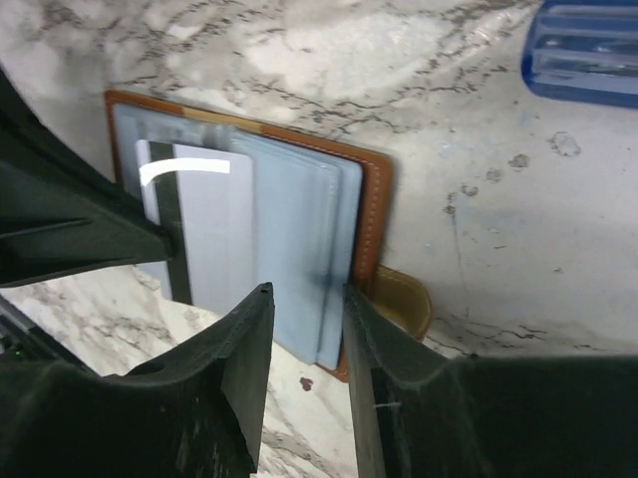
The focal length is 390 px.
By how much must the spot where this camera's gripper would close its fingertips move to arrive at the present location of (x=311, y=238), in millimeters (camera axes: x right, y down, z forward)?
(2, -21, 6)

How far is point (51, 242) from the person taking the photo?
174 millimetres

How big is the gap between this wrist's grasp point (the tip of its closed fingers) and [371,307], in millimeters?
39

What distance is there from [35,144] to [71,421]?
0.175 m

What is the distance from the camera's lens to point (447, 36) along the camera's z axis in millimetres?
109

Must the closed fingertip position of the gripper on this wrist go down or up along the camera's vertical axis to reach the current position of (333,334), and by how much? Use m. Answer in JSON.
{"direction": "down", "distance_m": 0.020}

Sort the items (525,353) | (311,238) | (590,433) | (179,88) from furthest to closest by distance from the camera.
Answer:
(179,88), (311,238), (525,353), (590,433)

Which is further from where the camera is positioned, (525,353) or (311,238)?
(311,238)

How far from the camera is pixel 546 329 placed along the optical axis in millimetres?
121

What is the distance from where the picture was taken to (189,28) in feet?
0.533

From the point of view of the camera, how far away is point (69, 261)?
0.589 ft

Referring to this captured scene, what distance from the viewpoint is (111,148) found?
22.6 cm

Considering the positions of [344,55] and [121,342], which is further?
[121,342]

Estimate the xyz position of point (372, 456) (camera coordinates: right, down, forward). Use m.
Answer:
(0.009, 0.038, 0.069)

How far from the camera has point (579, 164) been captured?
0.102 meters

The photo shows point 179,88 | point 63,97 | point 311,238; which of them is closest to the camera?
point 311,238

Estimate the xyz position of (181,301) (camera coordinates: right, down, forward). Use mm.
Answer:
(-74, 31, 206)

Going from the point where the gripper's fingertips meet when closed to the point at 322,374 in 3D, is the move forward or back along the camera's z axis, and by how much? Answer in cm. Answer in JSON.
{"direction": "forward", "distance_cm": 4.0}

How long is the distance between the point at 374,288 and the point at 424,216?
37mm

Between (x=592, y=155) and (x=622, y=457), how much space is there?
9.3cm

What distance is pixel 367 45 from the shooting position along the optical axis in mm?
123

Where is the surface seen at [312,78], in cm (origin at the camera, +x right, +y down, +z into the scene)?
(-0.3, -5.8, 13.8)

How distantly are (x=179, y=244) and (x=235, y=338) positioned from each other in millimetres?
108

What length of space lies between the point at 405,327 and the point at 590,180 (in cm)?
7.8

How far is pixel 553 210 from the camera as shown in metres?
0.109

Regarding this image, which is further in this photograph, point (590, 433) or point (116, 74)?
point (116, 74)

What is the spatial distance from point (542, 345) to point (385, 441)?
0.089 meters
